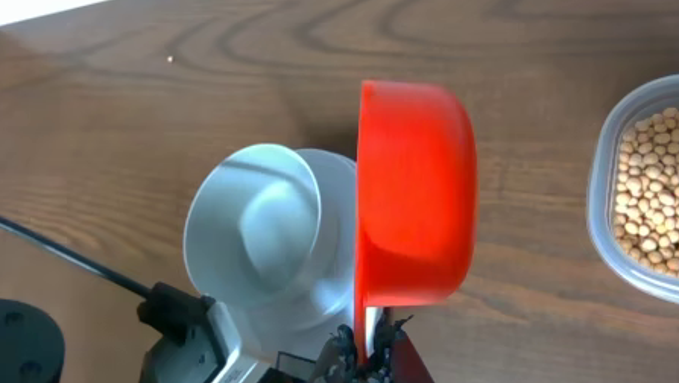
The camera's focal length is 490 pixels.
the surface at (37, 82) distance from viewpoint: 748 mm
true distance the surface at (541, 136) to the surface at (529, 205): 52 mm
the surface at (632, 47) distance to camera: 335 mm
distance camera to the surface at (541, 136): 347 mm
